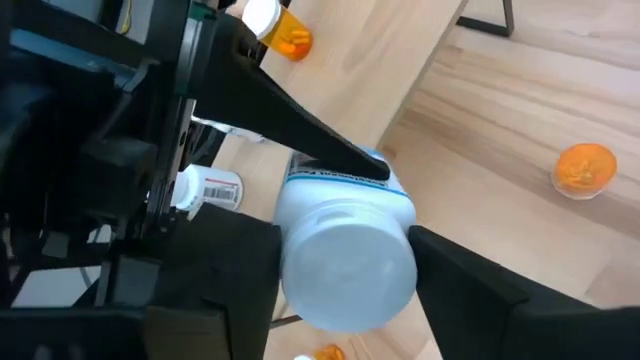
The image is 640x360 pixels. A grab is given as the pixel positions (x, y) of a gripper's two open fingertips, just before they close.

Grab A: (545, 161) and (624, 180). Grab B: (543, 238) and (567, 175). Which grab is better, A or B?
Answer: A

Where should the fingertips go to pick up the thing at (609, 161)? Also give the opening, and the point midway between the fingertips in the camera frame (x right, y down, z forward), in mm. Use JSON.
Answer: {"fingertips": [[543, 159], [624, 186]], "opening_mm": 62, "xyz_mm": [240, -10, 290]}

